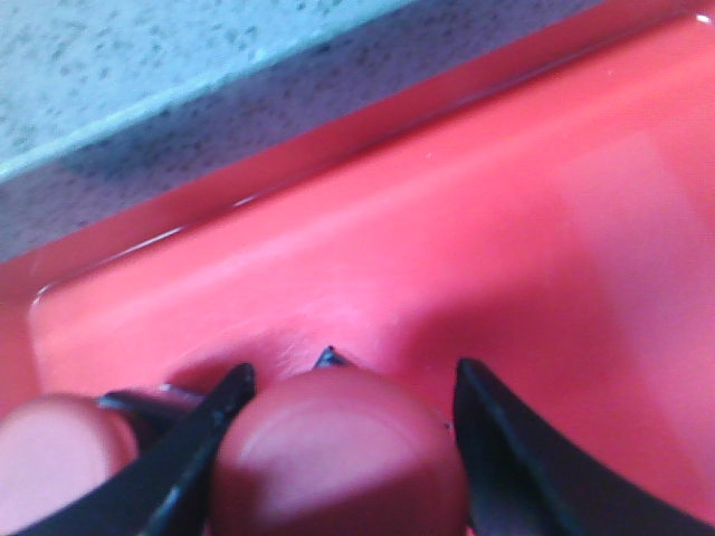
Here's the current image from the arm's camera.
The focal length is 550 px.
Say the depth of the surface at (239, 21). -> 12.4 cm
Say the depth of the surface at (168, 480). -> 6.9 cm
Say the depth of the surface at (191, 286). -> 21.1 cm
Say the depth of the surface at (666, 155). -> 19.5 cm
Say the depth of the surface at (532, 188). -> 19.9 cm
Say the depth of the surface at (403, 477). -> 7.5 cm
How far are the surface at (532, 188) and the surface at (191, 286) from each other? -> 13.2 cm
